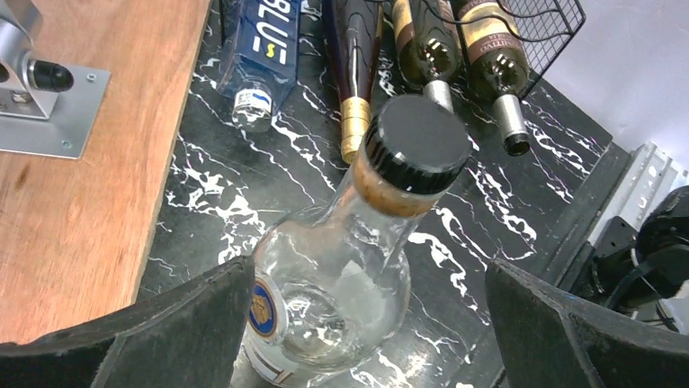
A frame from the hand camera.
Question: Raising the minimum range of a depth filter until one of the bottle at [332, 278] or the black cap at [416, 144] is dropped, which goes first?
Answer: The black cap.

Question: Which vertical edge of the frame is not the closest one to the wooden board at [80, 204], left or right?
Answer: Right.

